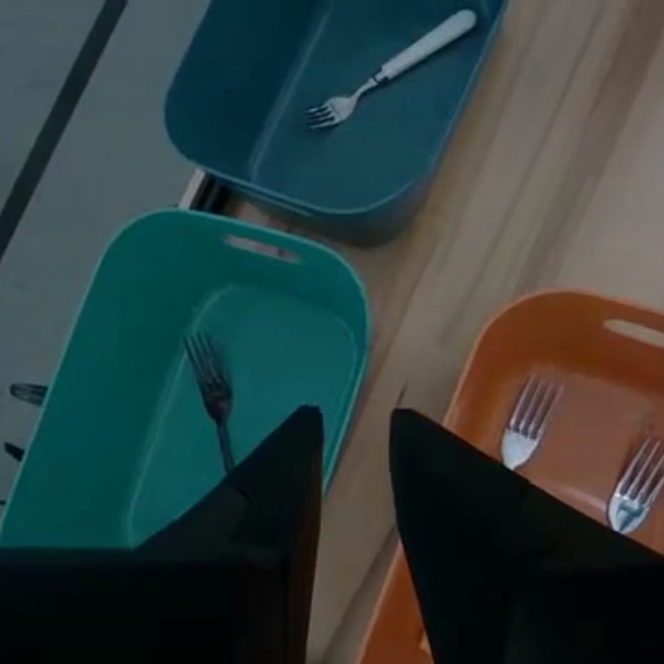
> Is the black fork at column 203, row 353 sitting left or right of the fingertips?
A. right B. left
B
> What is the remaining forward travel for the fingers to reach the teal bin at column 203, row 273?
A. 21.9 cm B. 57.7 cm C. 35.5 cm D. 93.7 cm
C
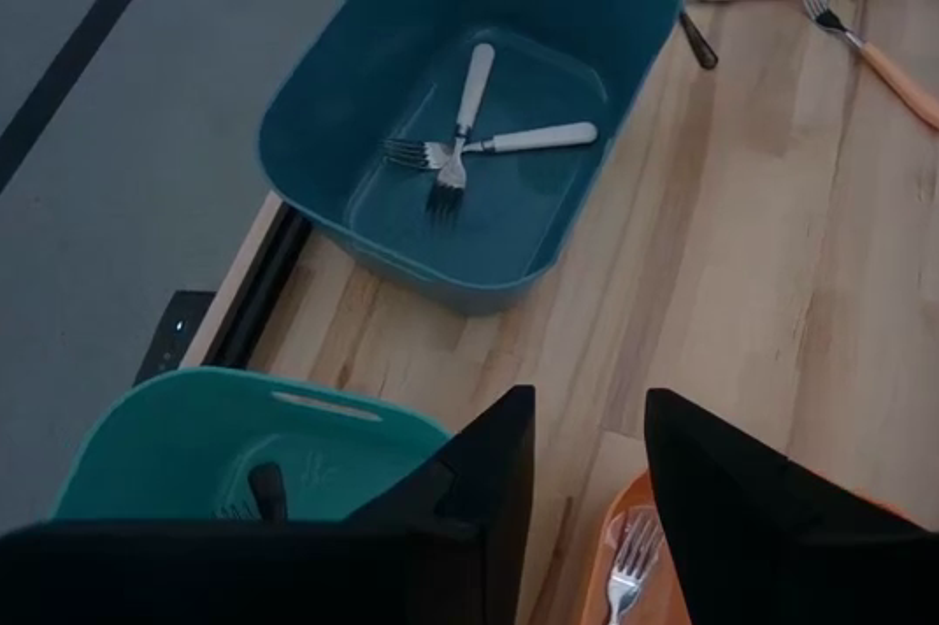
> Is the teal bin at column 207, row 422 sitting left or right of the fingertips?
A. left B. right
A
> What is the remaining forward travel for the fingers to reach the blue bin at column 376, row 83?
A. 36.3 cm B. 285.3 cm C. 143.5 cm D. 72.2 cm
A
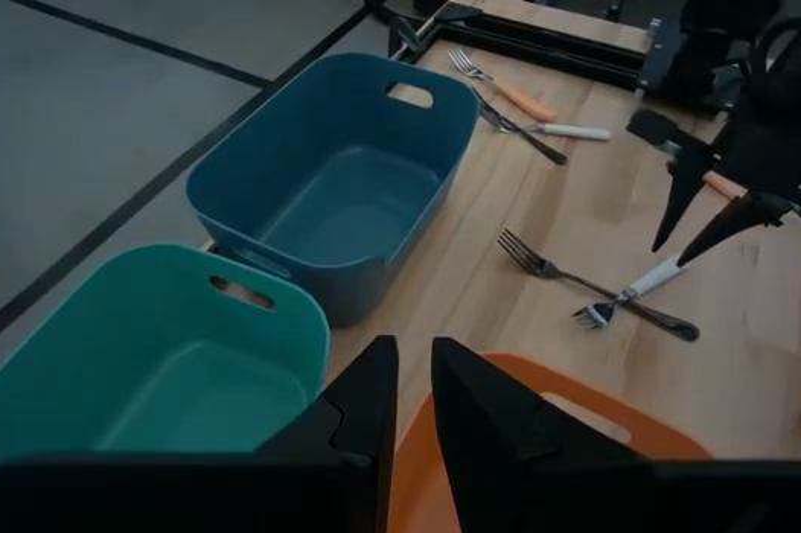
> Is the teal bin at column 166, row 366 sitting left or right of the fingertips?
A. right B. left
B
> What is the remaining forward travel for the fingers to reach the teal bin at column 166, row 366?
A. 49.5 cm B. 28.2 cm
B
